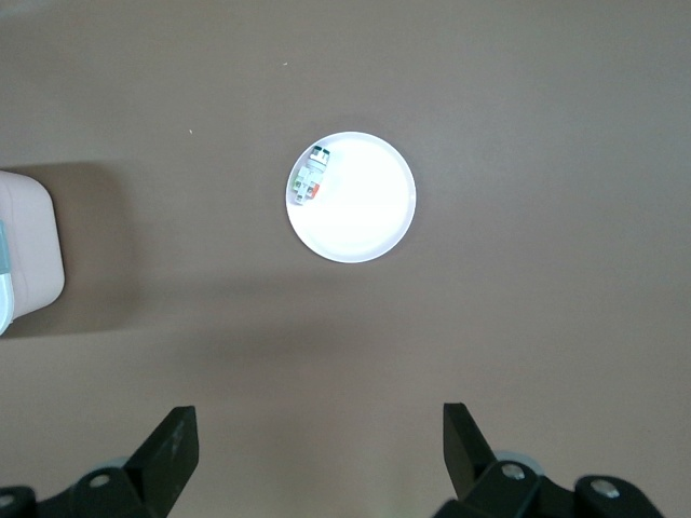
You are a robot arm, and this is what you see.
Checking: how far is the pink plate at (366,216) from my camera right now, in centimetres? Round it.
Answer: I'd say 61 centimetres.
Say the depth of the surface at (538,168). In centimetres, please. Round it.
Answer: 60 centimetres from the camera.
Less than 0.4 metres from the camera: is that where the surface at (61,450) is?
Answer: No
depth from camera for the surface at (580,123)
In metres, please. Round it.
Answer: The surface at (580,123) sits about 0.59 metres away.
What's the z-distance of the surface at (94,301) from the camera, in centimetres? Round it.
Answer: 64 centimetres from the camera.
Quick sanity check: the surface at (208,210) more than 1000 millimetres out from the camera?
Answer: No
